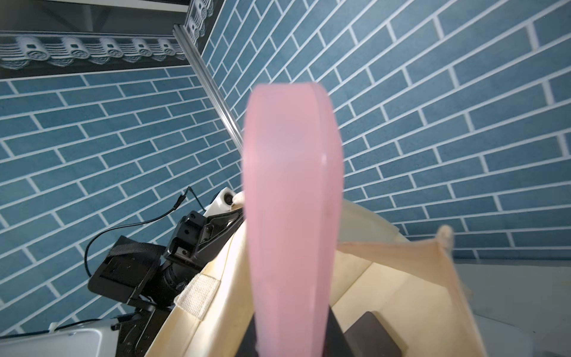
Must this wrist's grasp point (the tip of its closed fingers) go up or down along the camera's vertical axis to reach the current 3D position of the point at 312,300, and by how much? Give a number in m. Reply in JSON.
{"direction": "up", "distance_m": 0.020}

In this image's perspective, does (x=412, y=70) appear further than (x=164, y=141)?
No

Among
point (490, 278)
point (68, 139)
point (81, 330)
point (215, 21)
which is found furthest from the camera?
point (215, 21)

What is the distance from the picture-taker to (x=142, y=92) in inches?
24.51

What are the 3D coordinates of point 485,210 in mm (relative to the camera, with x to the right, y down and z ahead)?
(421, 52, 426)

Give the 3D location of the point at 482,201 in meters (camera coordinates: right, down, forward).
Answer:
(0.412, 0.034, 0.423)

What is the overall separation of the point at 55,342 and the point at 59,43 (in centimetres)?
68.0

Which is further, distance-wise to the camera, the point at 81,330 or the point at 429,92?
the point at 429,92

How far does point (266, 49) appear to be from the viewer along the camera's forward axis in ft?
1.848

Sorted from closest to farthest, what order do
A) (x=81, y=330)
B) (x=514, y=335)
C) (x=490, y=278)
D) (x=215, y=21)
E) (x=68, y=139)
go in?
1. (x=81, y=330)
2. (x=514, y=335)
3. (x=490, y=278)
4. (x=68, y=139)
5. (x=215, y=21)

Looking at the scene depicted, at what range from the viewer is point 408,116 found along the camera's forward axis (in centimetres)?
44.0

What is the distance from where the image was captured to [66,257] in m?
0.444

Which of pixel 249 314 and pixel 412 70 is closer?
pixel 249 314

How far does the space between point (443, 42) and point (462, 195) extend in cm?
29.2

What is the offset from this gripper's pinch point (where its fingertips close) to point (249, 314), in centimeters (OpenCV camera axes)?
(-4.2, 8.0, 12.0)

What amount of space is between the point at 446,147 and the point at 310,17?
15.81 inches

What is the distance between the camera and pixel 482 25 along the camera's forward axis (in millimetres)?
321

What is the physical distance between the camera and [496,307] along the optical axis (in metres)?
0.349

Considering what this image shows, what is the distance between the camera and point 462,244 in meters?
0.490

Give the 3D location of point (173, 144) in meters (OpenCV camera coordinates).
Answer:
(-0.370, -0.120, 0.647)

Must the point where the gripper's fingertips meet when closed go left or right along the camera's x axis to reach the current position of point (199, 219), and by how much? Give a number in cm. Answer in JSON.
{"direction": "left", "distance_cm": 13.1}

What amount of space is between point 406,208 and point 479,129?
0.725ft

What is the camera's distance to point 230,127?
775mm

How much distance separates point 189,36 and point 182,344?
87.2cm

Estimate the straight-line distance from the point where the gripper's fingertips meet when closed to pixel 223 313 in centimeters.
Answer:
13.7

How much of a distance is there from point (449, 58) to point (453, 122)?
0.366 ft

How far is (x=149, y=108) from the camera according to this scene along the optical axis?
624 mm
